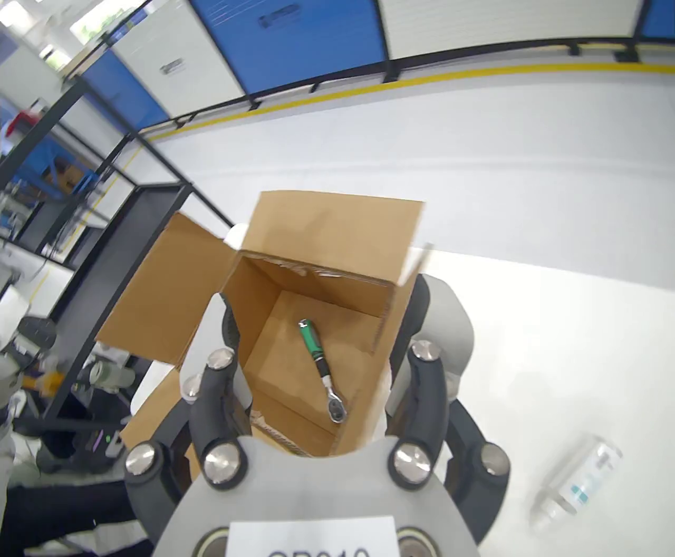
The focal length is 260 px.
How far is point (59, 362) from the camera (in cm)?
64.8
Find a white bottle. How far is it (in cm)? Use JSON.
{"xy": [570, 490], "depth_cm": 27.6}
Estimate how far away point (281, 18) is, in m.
1.819
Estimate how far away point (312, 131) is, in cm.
204.0
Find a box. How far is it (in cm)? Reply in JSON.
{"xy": [329, 260], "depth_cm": 37.5}
